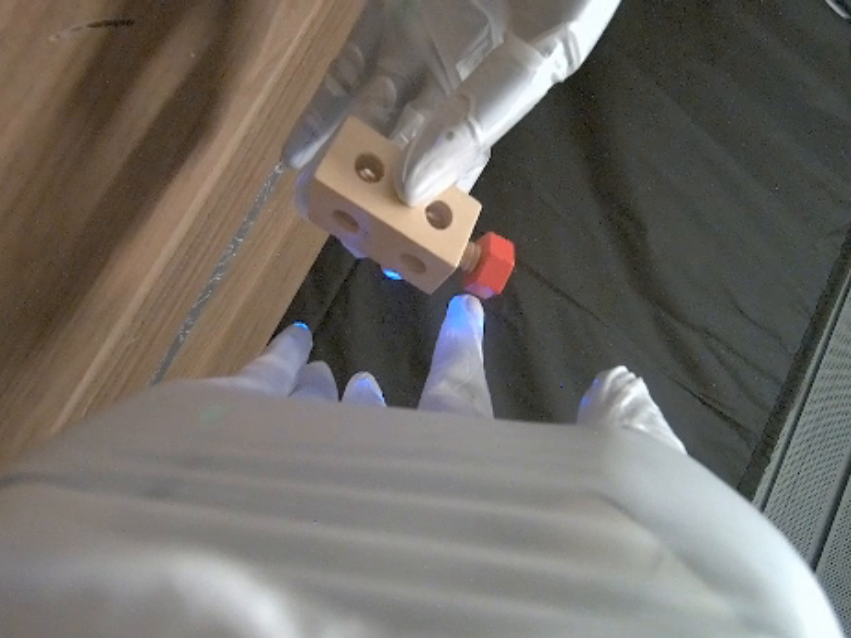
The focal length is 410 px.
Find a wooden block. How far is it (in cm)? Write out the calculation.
Location: (412, 238)
Endpoints: (322, 162), (461, 254)
Apparent span = sqrt((461 - 322)^2 + (254 - 162)^2) = 167 px
True span ≈ 6.6 cm
Distance from the camera = focal length * true span / apparent span = 410 * 6.6 / 167 = 16.2 cm
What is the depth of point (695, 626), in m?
0.05
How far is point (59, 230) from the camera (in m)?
0.19
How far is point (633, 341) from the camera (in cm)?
69.3
